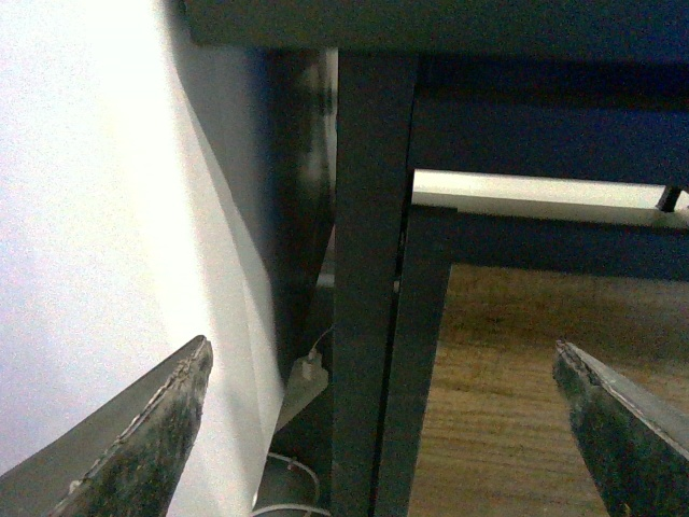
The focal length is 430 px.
From the camera, how far is point (x=575, y=391)? Roughly 9.2 cm.
distance camera point (x=40, y=459) Roughly 6.3 cm.
Report the depth value at point (x=644, y=411). Roughly 7.5 cm.
